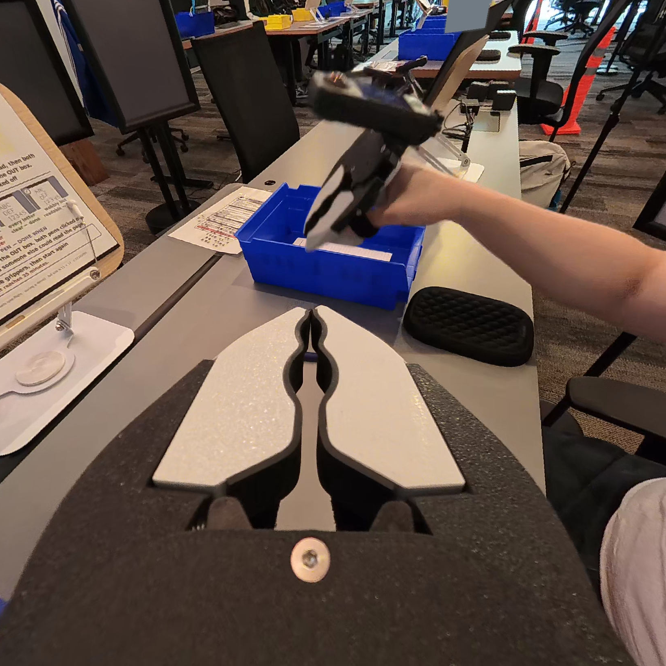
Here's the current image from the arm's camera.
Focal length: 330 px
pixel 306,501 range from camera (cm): 35.3
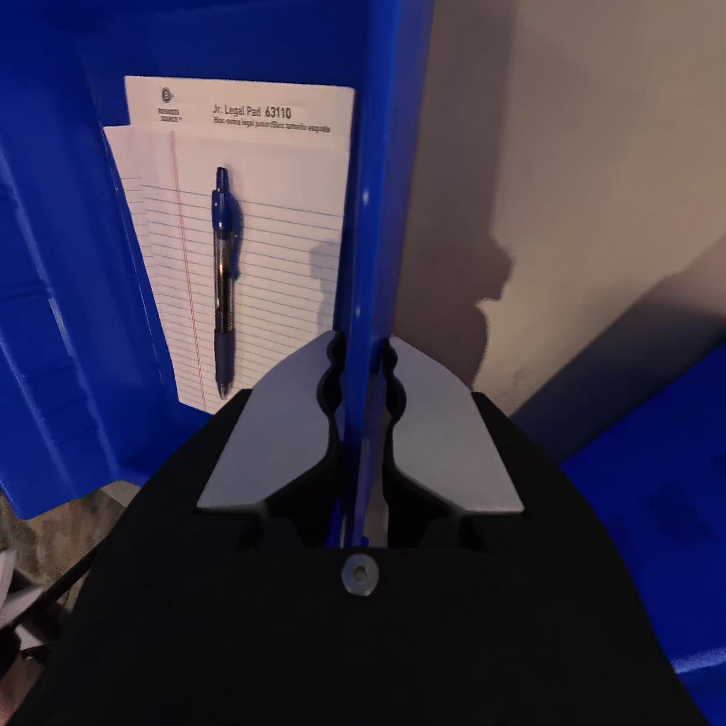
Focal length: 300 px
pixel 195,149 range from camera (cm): 16.5
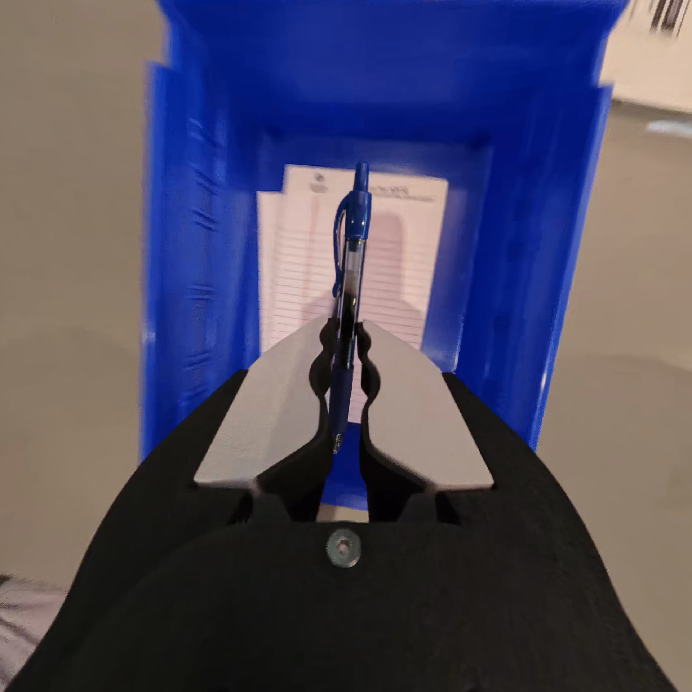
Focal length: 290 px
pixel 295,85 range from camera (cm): 18.9
